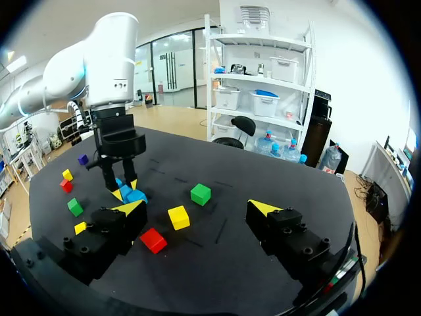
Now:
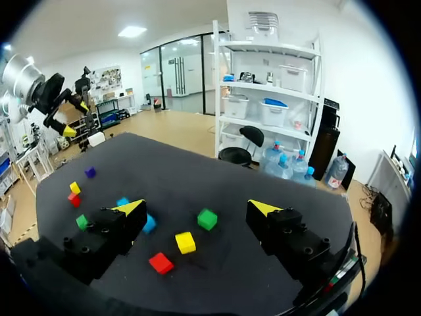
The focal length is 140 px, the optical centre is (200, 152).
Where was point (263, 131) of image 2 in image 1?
[255, 121]
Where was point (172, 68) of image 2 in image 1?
[164, 63]
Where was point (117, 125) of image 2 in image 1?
hidden
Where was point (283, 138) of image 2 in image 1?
[275, 128]
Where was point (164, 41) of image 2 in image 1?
[156, 37]
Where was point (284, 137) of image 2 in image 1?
[276, 127]
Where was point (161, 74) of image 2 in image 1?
[152, 70]
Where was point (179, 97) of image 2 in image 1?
[171, 92]
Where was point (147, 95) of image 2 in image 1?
[139, 91]
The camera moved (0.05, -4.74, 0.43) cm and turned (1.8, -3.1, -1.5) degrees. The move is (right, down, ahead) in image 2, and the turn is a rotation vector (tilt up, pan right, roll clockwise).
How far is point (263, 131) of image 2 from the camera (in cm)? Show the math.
Same point in image 1: (255, 121)
Lens distortion: too large to triangulate
Estimated depth ~ 159.5 cm
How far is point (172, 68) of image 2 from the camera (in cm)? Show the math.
Same point in image 1: (164, 63)
Lens distortion: too large to triangulate
Estimated depth ~ 332.0 cm
